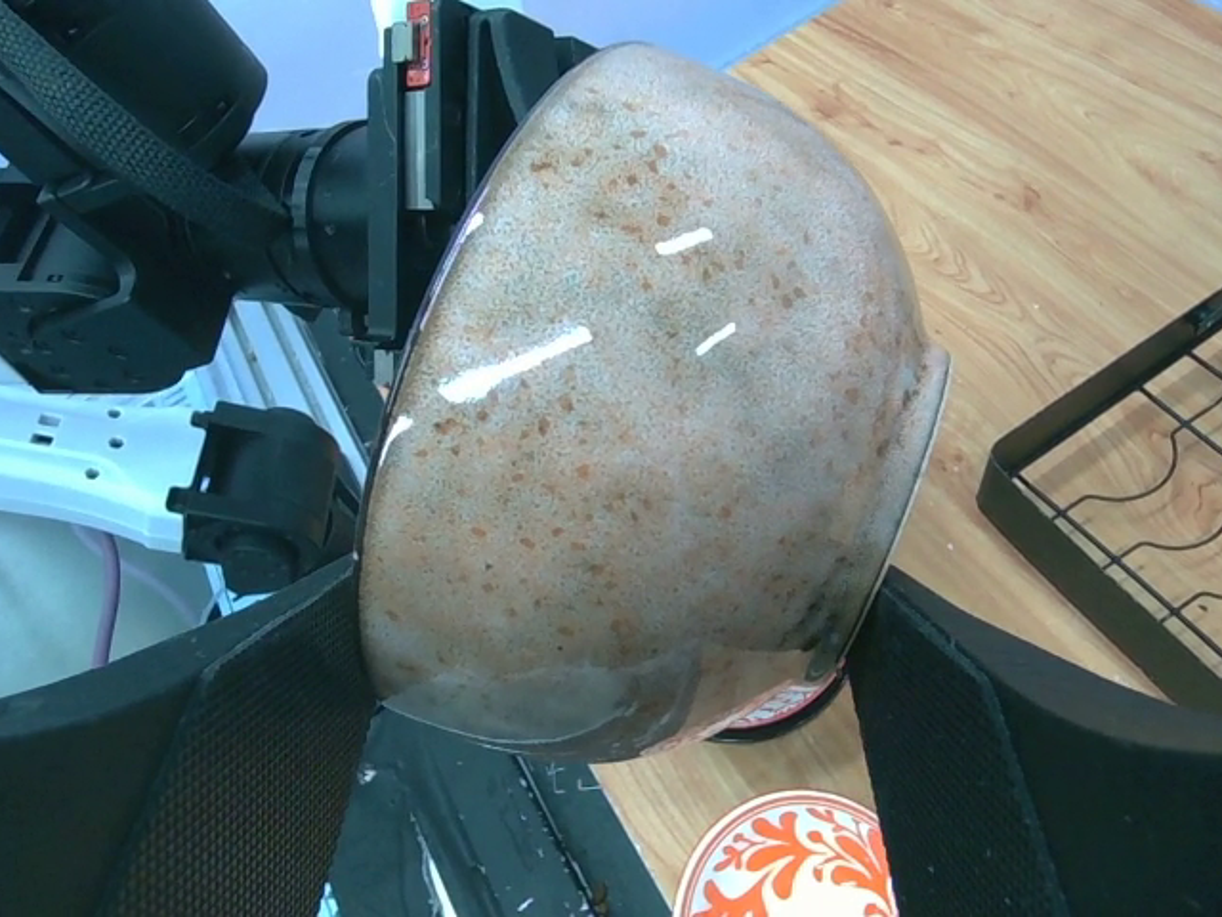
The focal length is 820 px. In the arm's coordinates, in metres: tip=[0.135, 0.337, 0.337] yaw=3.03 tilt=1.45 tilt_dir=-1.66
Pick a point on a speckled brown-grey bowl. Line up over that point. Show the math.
Speckled brown-grey bowl: at (663, 411)
Going straight down, the gripper lands at: (614, 561)
Error right in the image ~ 0.019 m
Error up in the image ~ -0.007 m (measured in the arm's xy plane; from this camera angle, the point appears above the landing spot)
Image right, in the arm's axes = (cos(yaw), sin(yaw)) = (cos(3.03), sin(3.03)) = (-0.994, 0.111)
Image up, in the arm's axes = (-sin(yaw), cos(yaw)) = (-0.111, -0.994)
Move = error right * image right + error up * image up = 0.019 * (-0.994, 0.111) + (-0.007) * (-0.111, -0.994) = (-0.018, 0.009) m
Target = tip + move = (0.135, 0.337) + (-0.018, 0.009) = (0.117, 0.346) m
Distance to move = sqrt((-0.018)**2 + 0.009**2) = 0.02012 m
Lined up to begin with (within 0.02 m)? 0.02012 >= 0.02, so no
